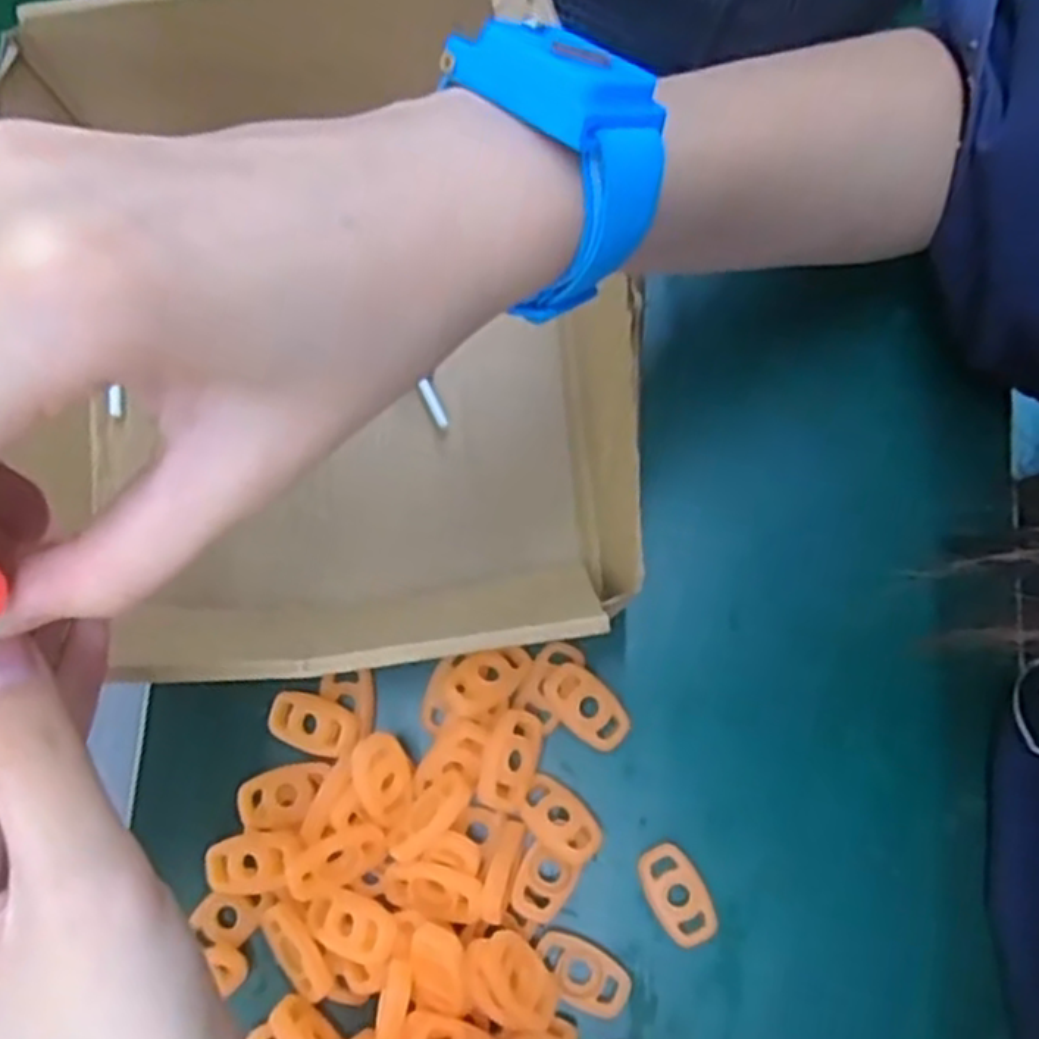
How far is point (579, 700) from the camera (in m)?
0.320
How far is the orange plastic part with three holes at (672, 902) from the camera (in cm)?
31.4
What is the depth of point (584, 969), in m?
0.304
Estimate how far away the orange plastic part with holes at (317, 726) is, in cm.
31.8
